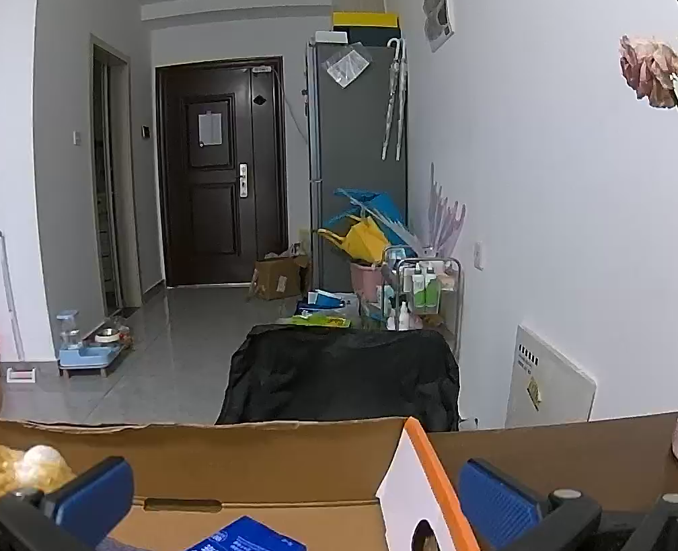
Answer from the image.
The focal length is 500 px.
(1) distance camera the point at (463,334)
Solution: 1.85 metres
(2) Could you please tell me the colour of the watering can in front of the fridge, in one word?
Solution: Yellow
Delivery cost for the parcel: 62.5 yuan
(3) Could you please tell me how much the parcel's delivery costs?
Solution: 62.5 yuan
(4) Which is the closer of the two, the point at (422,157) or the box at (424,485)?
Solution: The box at (424,485)
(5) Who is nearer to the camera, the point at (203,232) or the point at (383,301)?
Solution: The point at (383,301)
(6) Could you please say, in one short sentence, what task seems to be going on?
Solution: The gripper seems to be reaching into an open cardboard box to handle the items inside.
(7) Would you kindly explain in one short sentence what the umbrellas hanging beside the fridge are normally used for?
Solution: They are normally used to keep people dry in the rain.
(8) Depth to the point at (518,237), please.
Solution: 1.36 metres
